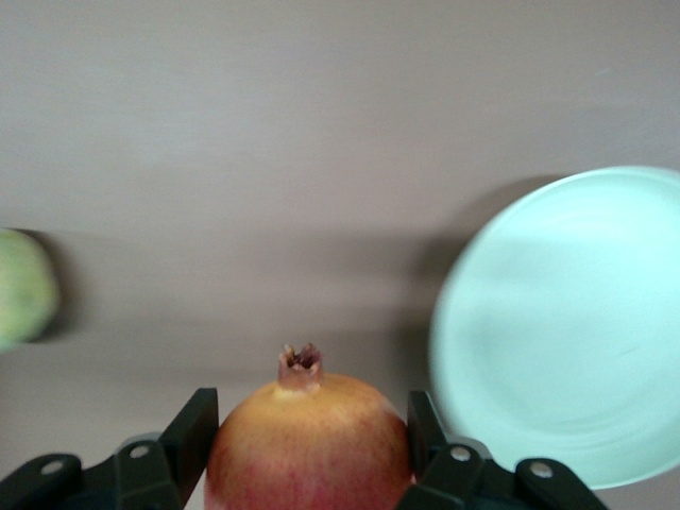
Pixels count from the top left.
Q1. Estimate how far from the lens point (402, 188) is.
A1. 27.9cm

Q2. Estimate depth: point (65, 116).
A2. 26.7cm

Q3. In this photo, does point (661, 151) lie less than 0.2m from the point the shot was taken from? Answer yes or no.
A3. no

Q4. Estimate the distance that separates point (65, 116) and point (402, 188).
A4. 22.7cm

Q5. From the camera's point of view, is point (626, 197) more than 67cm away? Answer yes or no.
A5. no

